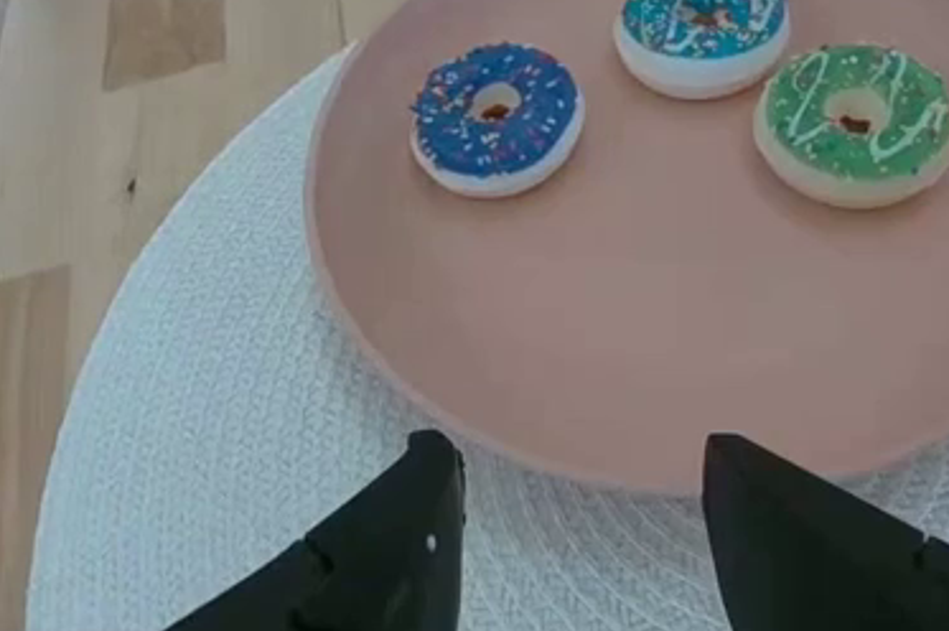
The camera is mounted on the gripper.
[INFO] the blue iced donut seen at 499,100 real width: 4.6cm
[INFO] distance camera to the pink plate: 20.8cm
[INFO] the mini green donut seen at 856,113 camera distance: 21.4cm
